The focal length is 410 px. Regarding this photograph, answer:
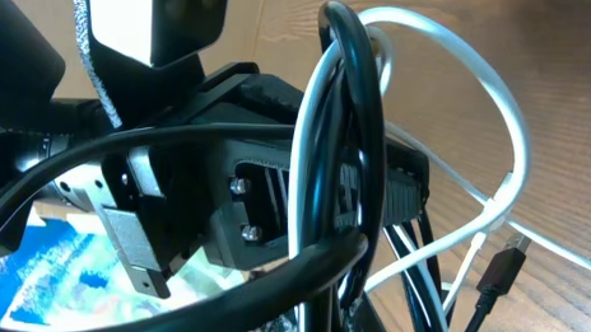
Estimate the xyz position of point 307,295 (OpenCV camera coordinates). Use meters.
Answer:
(0.002, 0.021, 0.065)

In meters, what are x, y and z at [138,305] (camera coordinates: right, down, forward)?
(-0.375, 0.336, 0.992)

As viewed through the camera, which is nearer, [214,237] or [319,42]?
[214,237]

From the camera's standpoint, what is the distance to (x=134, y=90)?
0.483 ft

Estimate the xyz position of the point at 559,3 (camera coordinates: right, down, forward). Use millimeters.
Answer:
(164, -101, 251)

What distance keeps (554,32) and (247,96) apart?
0.209 m

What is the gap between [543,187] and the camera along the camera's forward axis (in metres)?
0.242

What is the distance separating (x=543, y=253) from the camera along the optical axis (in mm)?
235

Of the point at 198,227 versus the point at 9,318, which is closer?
the point at 198,227

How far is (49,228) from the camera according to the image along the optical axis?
0.903 m

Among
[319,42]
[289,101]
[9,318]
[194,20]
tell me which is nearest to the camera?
[194,20]

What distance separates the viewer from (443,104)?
0.338 metres

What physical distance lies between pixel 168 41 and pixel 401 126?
0.961ft

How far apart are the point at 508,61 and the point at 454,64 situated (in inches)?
2.23

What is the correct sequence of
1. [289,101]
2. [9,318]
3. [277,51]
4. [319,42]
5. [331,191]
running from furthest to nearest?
[9,318]
[277,51]
[319,42]
[289,101]
[331,191]

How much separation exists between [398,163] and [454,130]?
0.210 metres

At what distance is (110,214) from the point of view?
13.7 cm

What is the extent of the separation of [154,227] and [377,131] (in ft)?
0.296

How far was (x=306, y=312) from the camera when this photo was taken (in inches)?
2.90

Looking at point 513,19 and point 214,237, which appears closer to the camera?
point 214,237

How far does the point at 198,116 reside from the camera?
5.79 inches

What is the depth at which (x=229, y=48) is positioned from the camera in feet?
3.177

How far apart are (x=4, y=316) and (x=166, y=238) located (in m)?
1.031
